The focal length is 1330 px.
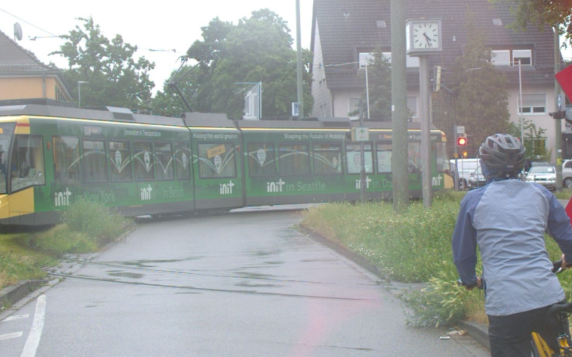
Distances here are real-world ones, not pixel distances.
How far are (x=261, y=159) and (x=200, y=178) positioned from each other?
412cm

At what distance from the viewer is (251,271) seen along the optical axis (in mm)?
19371

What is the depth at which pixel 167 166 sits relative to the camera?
1603 inches

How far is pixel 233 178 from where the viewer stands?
4541 cm

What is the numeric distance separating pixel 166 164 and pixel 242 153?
6.02 metres

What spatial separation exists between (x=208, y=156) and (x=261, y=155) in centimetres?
317

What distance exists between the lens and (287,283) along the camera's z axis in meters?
17.3

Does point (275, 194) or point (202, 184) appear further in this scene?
point (275, 194)

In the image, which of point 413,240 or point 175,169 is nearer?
point 413,240

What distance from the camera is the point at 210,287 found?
1686 centimetres

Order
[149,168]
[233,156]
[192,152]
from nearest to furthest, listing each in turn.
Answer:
1. [149,168]
2. [192,152]
3. [233,156]

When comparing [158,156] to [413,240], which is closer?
[413,240]

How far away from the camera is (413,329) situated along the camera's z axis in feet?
39.3

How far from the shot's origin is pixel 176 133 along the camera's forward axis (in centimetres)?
4152

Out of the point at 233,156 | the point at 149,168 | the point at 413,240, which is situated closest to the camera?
the point at 413,240

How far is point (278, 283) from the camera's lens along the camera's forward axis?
17303 millimetres

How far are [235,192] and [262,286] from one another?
95.4 ft

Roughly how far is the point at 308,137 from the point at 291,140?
3.17 feet

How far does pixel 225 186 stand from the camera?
44965 millimetres

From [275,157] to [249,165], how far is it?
4.05 ft

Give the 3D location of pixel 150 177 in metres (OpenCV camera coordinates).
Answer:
(-4.01, -0.02, 39.30)

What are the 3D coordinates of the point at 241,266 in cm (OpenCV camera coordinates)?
(-68, 134, 2042)

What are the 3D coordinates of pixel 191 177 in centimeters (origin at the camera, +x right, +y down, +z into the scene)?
(-300, -1, 4253)
